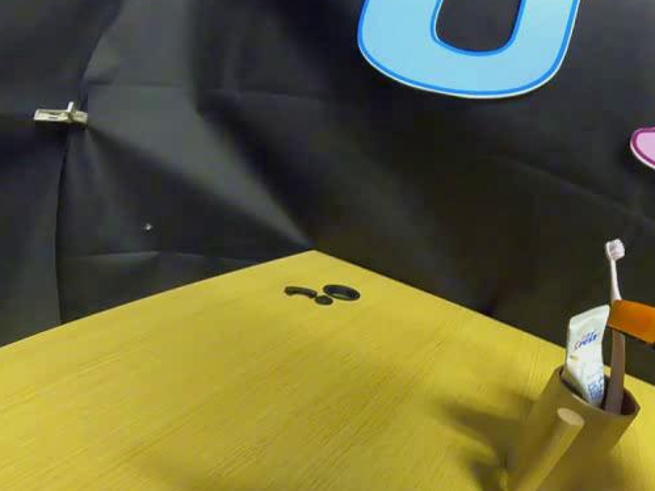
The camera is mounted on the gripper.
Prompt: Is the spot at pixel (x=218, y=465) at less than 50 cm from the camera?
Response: yes

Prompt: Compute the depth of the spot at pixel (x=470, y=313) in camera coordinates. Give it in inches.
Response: 22.6 in

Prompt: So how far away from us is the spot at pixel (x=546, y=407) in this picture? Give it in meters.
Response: 0.233 m

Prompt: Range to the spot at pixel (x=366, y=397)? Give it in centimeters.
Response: 33.0 cm

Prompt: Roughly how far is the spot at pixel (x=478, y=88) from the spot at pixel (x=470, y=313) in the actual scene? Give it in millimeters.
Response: 359 mm

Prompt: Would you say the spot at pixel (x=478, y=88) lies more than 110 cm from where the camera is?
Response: no

